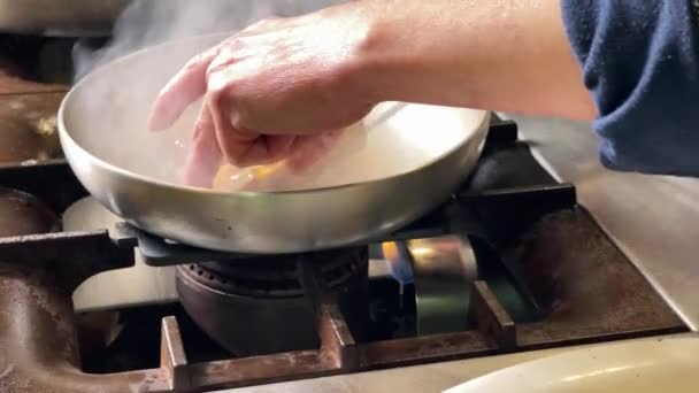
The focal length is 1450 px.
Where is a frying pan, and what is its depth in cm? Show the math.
Location: (259, 217)
Edges: (62, 145), (455, 186)
Size in the image = sqrt((455 - 62)^2 + (186 - 145)^2) = 395 px
True size ≈ 25.5 cm
Depth = focal length * true size / size in the image = 1450 * 25.5 / 395 = 93.6 cm
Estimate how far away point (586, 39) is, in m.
0.757
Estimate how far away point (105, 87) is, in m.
1.062
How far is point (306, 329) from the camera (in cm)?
98.0
